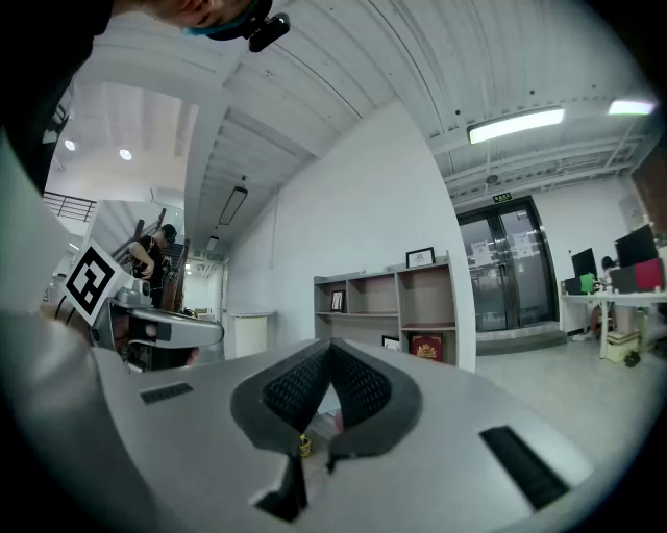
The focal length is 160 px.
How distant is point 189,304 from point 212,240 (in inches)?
91.15

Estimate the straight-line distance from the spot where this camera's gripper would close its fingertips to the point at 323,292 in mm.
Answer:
1111

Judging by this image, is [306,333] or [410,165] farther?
[306,333]

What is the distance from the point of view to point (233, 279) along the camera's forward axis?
11.611ft

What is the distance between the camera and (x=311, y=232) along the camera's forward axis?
4.963 ft

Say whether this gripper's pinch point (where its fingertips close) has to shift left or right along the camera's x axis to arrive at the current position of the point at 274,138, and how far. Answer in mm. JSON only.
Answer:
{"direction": "left", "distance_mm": 703}

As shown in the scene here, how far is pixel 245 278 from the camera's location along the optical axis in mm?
2809

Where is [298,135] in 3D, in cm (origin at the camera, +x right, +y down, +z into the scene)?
(-37.7, -136.2, 137.6)

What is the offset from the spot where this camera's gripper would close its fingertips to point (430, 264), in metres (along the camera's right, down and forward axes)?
(0.436, -0.049, 0.528)

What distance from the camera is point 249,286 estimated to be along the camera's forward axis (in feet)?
8.447

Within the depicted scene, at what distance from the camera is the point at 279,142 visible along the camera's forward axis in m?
1.576

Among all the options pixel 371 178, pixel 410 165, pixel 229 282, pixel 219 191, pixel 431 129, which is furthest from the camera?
pixel 229 282

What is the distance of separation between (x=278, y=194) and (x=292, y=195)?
1.708ft

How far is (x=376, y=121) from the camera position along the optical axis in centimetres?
113.4

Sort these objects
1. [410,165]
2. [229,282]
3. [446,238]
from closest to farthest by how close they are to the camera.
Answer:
1. [446,238]
2. [410,165]
3. [229,282]

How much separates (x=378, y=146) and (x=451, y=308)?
4.177 feet

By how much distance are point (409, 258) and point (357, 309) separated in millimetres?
440

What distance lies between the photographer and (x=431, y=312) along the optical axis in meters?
0.703

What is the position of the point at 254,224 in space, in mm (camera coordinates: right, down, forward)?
(-1604, -806, 2938)

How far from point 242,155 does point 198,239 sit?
3.763 m

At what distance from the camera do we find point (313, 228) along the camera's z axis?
1.494 m

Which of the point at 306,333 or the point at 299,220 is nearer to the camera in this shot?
the point at 306,333

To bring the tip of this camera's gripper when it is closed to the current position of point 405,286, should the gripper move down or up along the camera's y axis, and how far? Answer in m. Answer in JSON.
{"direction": "down", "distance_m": 0.073}

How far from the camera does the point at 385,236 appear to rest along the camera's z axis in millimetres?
958

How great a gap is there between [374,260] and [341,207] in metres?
0.568

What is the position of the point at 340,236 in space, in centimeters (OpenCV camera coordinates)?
(4.8, -21.5, 122.6)

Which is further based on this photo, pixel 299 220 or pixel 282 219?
pixel 282 219
